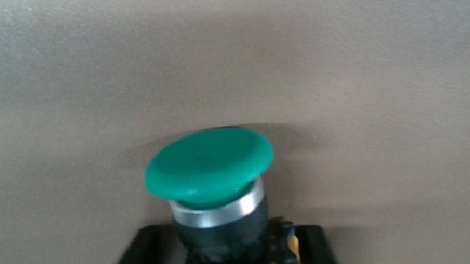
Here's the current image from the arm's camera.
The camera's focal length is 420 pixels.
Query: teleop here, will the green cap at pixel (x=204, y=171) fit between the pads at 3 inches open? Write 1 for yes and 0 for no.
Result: 1
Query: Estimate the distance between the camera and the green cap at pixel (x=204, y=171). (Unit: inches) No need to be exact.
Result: 5 inches.
